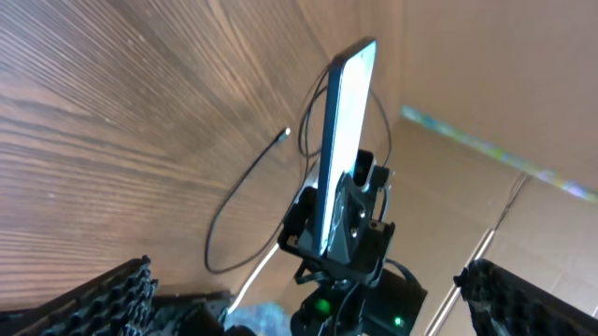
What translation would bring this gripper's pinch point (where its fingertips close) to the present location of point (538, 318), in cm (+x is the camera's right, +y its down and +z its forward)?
(5.2, -0.2, -3.1)

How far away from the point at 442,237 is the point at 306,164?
1.888 feet

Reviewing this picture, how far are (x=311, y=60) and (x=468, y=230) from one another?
78.5 cm

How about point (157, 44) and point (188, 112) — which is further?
point (188, 112)

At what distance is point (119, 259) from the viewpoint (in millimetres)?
372

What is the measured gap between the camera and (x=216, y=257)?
22.05 inches

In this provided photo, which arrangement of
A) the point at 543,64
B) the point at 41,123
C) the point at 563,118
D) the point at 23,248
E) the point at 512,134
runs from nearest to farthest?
the point at 41,123
the point at 23,248
the point at 543,64
the point at 563,118
the point at 512,134

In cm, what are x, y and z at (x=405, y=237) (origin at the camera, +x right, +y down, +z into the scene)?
(34.7, 22.7, 100.2)

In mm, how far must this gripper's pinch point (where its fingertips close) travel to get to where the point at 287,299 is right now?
1020

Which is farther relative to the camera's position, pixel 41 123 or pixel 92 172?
pixel 92 172

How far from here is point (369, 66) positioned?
19.9cm

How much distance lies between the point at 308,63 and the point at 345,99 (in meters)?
0.342

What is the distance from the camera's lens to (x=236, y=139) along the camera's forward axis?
44.0 centimetres

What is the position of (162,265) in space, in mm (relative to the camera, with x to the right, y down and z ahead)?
(-204, 143, 446)

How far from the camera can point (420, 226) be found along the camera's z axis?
3.278 ft

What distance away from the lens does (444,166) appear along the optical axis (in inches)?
40.67

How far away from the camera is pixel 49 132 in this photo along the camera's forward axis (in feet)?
0.799

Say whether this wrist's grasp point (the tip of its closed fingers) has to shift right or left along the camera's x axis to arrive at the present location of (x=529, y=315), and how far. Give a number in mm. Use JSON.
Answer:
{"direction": "right", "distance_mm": 52}

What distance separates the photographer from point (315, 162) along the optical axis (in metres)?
0.709

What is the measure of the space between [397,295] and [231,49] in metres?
0.327

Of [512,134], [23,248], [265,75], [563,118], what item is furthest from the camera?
[512,134]

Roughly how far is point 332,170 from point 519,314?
13.4cm

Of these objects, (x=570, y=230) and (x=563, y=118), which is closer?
(x=563, y=118)

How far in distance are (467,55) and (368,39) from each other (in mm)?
649

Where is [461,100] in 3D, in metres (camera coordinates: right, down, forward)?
(0.463, -0.197, 0.867)

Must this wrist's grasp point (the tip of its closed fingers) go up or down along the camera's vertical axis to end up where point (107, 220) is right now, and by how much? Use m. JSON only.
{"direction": "down", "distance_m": 0.024}

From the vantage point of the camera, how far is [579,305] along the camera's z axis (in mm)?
824
